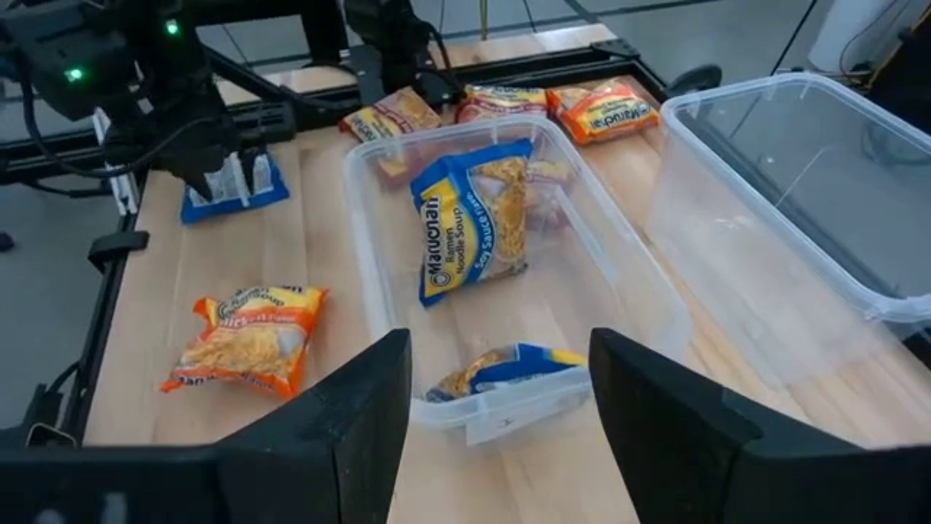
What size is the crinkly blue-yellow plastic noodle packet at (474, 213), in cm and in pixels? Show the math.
Actual span ~ 12.4 cm
Edges: (470, 153), (480, 280)
Span in pixels = sqrt((480 - 470)**2 + (280 - 153)**2) = 127 px
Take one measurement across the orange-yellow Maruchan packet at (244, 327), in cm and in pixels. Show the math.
Actual span ~ 8.2 cm
Edges: (241, 380), (247, 288)
Span in pixels = sqrt((247 - 241)**2 + (380 - 288)**2) = 92 px
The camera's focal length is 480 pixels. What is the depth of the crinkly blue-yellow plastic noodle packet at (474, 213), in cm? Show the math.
Distance = focal length * actual span / span in pixels = 480 * 12.4 / 127 = 46.9 cm
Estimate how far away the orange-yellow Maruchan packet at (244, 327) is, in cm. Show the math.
Distance = focal length * actual span / span in pixels = 480 * 8.2 / 92 = 42.8 cm
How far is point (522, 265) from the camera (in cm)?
49.9
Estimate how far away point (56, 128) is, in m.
0.684
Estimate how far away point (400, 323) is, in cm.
46.3
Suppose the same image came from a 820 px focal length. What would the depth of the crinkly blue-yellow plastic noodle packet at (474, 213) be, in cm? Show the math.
Distance = focal length * actual span / span in pixels = 820 * 12.4 / 127 = 80.1 cm
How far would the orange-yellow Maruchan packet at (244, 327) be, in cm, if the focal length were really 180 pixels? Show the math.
Distance = focal length * actual span / span in pixels = 180 * 8.2 / 92 = 16.0 cm
